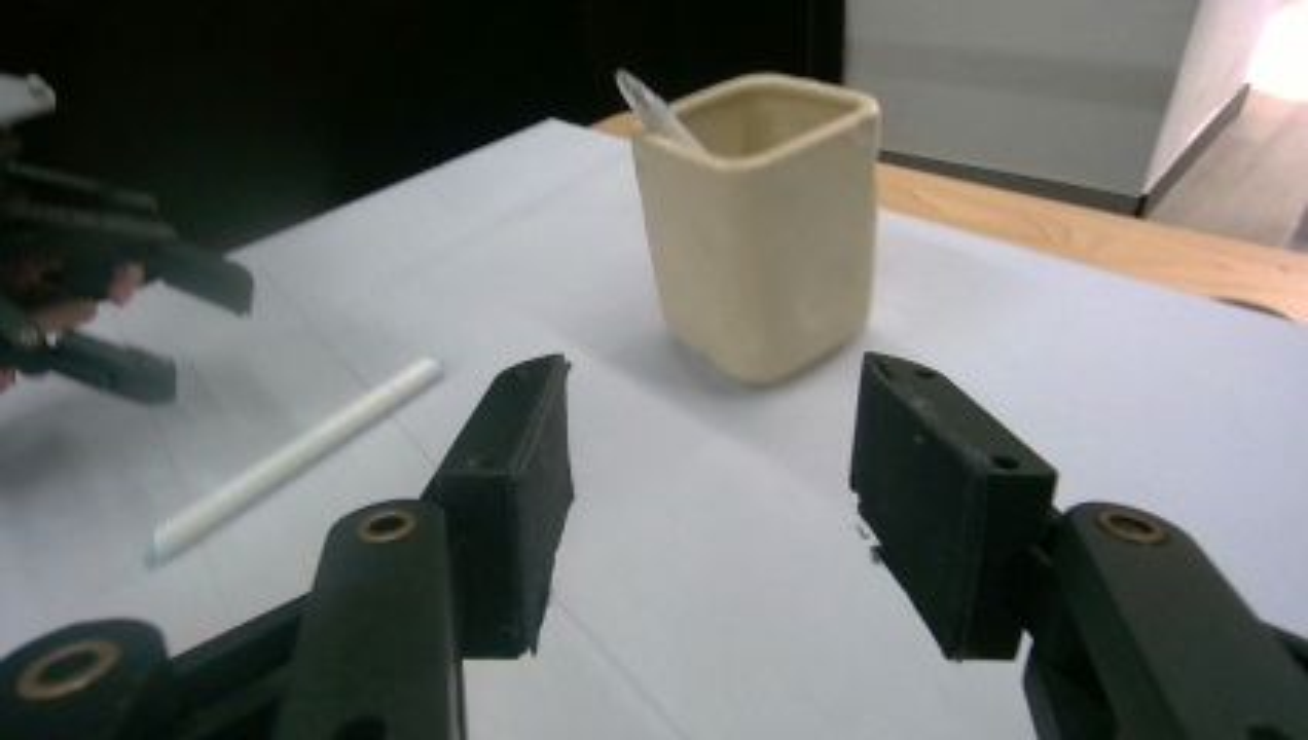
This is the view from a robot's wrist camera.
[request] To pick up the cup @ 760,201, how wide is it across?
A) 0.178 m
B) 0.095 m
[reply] B)
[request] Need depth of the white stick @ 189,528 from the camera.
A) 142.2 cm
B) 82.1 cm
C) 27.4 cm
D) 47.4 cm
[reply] C)
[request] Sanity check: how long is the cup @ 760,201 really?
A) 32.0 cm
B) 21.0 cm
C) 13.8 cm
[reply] C)
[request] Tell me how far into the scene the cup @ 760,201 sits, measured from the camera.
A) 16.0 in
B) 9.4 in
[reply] B)
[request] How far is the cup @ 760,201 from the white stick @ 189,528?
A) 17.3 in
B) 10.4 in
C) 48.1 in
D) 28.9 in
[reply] B)
